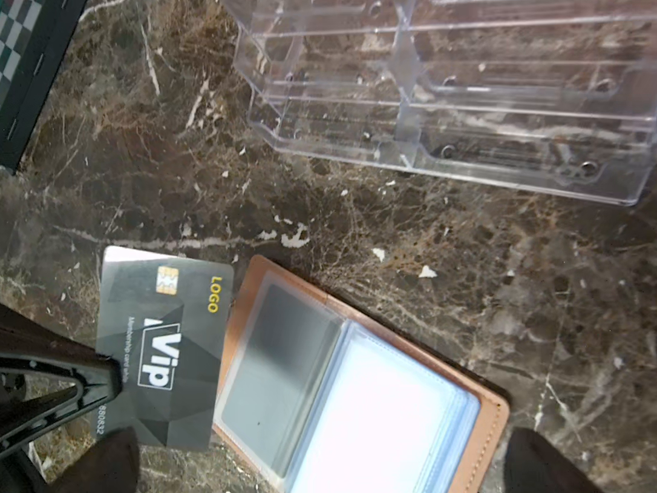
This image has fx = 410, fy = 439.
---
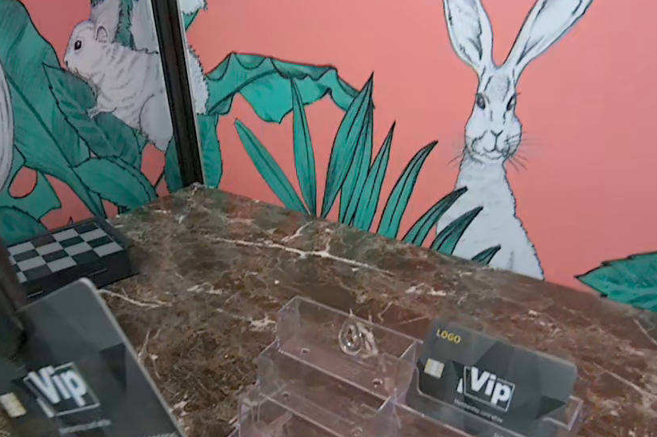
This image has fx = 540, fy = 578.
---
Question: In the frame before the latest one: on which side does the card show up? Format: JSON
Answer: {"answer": "left"}

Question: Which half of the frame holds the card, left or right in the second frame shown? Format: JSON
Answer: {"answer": "right"}

